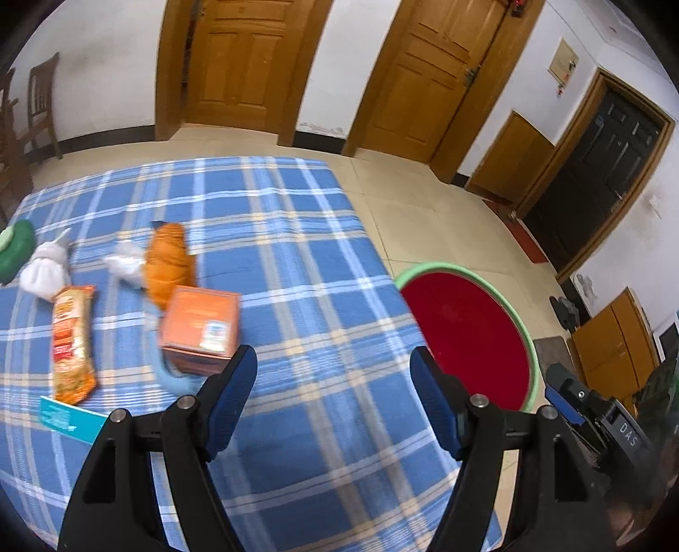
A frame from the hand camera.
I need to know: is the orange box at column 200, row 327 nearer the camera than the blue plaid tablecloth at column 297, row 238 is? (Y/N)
Y.
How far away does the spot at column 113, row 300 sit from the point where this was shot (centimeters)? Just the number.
16.4
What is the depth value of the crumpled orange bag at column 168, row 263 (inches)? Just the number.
5.7
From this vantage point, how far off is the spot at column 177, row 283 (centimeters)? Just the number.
14.8
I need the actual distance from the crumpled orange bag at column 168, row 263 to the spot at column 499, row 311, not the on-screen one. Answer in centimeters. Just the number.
41.1
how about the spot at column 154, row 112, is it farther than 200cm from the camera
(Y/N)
N.
